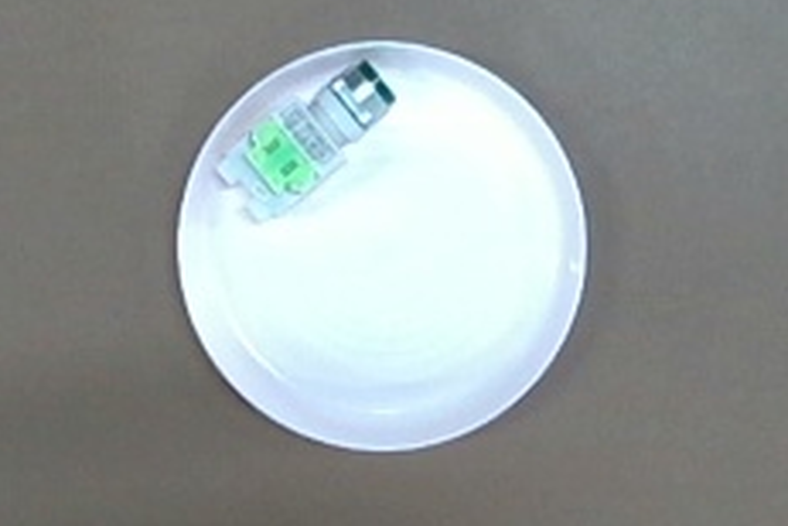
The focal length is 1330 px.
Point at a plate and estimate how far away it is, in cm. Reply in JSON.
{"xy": [383, 319], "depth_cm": 61.3}
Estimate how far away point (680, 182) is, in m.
0.606
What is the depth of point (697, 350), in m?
0.612
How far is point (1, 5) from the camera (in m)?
0.612
